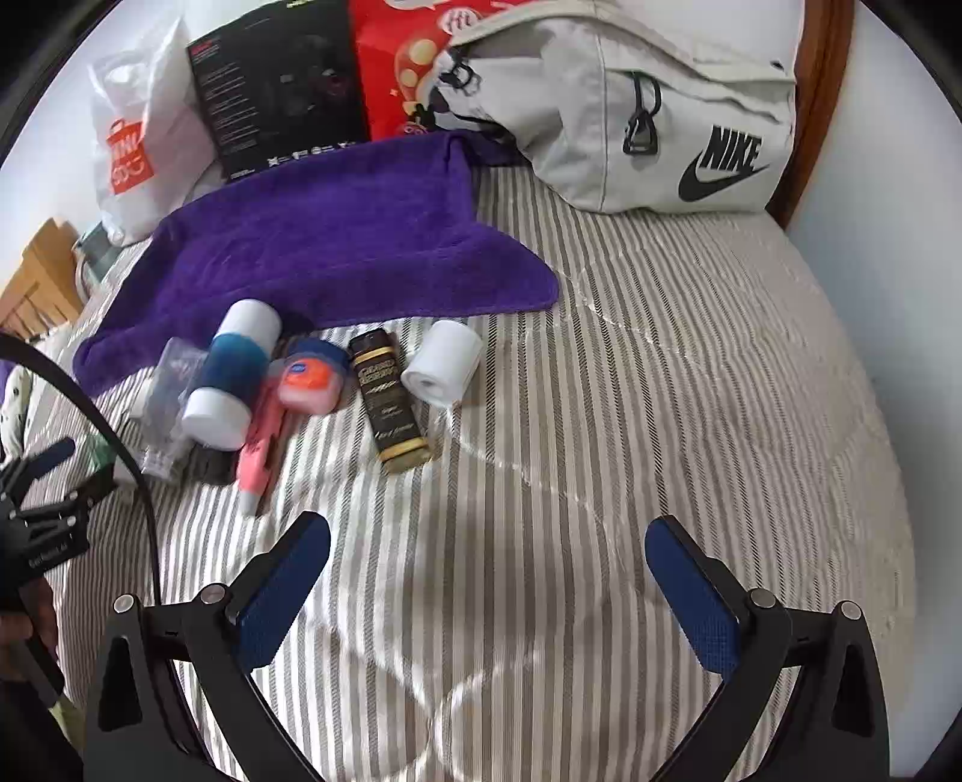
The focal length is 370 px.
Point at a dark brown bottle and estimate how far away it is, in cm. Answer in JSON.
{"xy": [388, 399], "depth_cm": 16.9}
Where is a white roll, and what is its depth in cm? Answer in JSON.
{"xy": [442, 360], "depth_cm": 16.2}
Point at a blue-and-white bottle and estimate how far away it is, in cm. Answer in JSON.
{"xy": [231, 373], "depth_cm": 14.7}
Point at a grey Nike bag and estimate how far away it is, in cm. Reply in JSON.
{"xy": [632, 121], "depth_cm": 18.4}
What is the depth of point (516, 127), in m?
0.218
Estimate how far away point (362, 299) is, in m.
0.189
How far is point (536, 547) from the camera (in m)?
0.146
